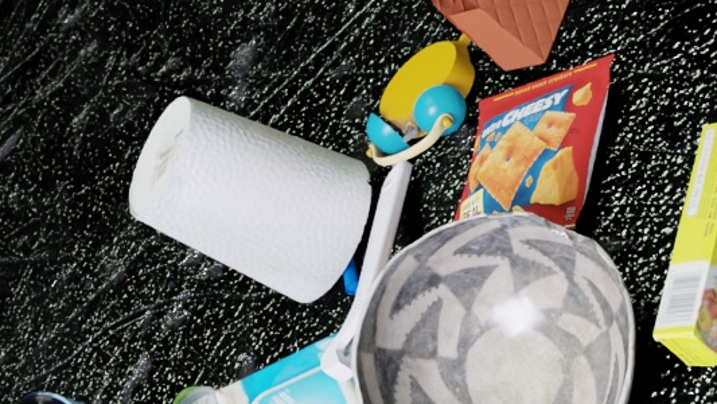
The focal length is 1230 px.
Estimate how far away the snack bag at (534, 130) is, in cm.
89.7
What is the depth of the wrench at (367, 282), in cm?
93.0
